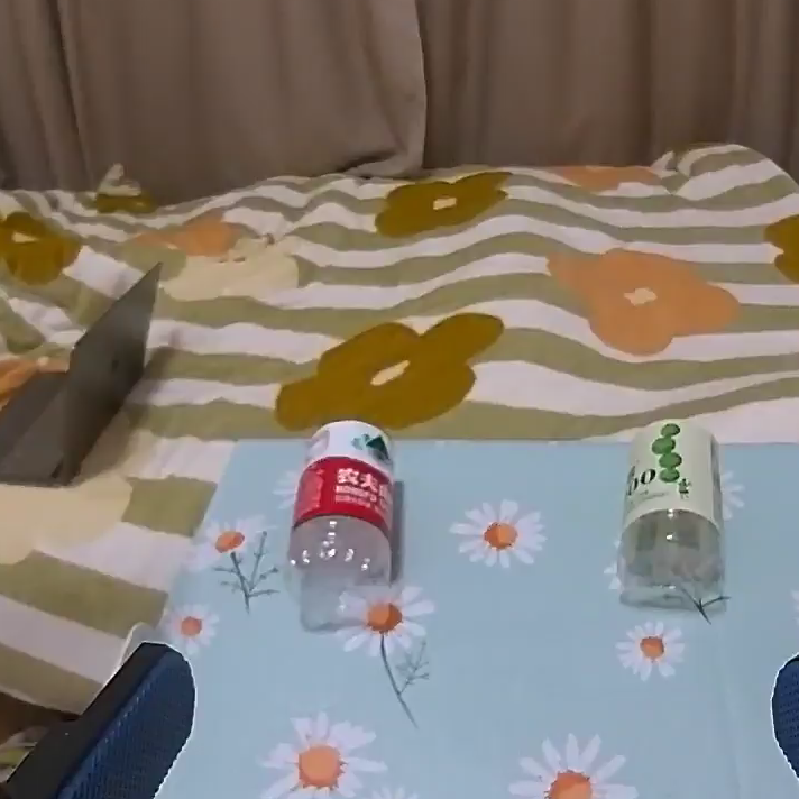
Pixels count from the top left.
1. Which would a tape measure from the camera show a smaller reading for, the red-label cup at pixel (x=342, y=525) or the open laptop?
the red-label cup
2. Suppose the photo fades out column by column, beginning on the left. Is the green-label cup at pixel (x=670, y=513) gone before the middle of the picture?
no
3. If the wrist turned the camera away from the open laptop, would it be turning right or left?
right
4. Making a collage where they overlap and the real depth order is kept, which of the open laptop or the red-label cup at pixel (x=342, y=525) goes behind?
the open laptop
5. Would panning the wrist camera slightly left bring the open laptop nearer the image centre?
yes
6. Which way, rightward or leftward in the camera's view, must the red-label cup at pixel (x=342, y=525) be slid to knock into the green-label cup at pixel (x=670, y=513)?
rightward
